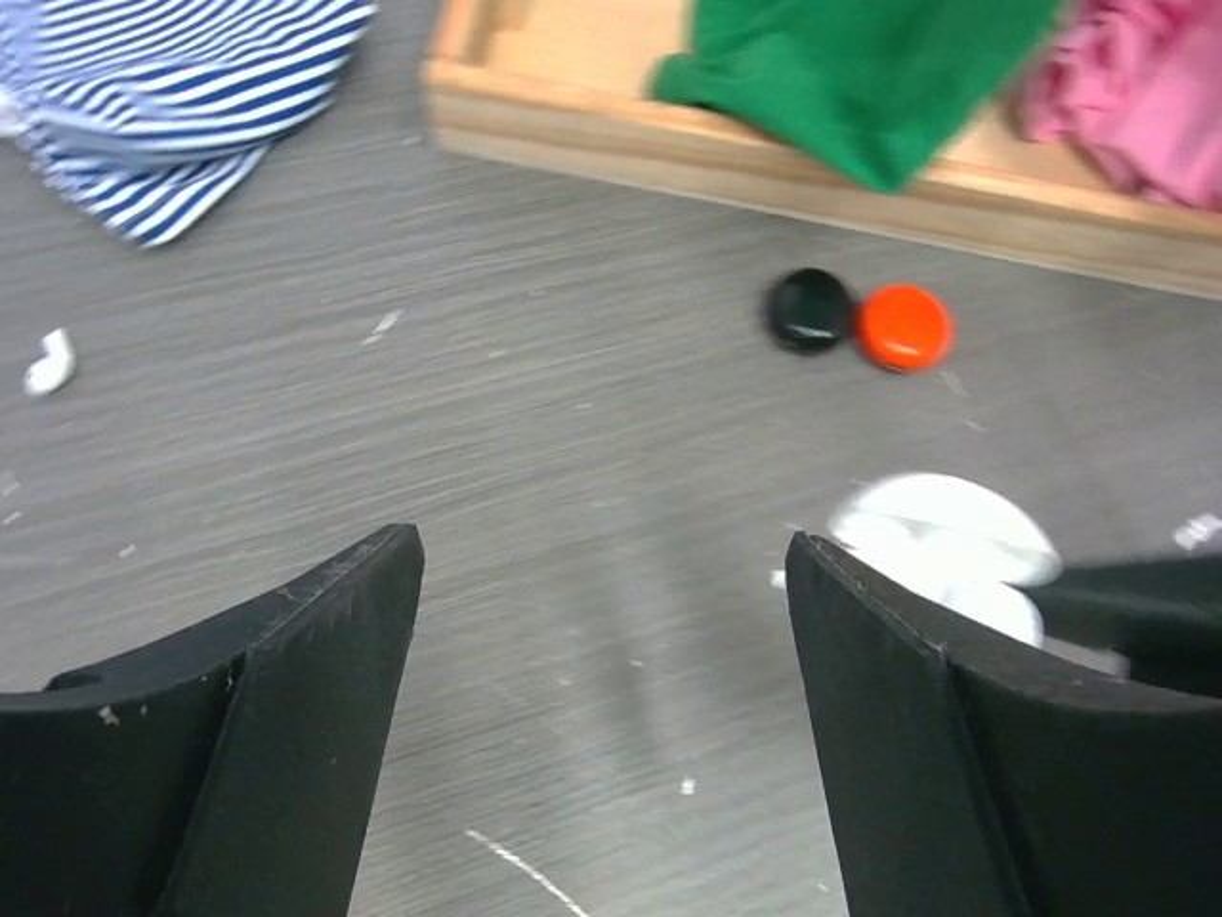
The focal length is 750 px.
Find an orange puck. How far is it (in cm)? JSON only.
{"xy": [905, 329], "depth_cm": 39.8}
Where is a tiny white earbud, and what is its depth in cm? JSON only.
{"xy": [52, 371], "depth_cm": 36.0}
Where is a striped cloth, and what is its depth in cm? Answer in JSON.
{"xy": [149, 104], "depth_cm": 37.4}
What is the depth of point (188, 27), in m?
0.412
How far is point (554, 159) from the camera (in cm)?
42.1
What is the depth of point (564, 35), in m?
0.462
